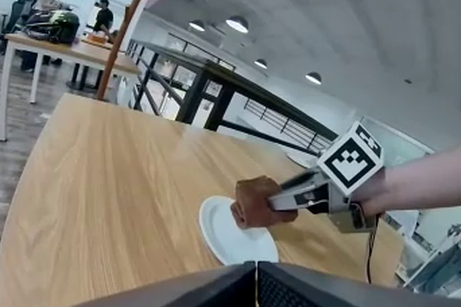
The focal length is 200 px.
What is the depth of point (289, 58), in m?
6.241
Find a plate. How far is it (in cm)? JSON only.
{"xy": [232, 245], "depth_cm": 28.7}
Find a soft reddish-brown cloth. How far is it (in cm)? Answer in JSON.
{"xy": [250, 209], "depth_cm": 33.2}
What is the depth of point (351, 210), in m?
0.295
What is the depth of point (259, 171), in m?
0.660
